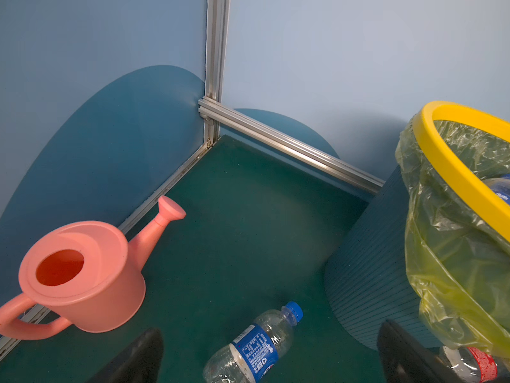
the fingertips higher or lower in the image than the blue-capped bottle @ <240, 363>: higher
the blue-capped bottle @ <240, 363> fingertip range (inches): 8.4
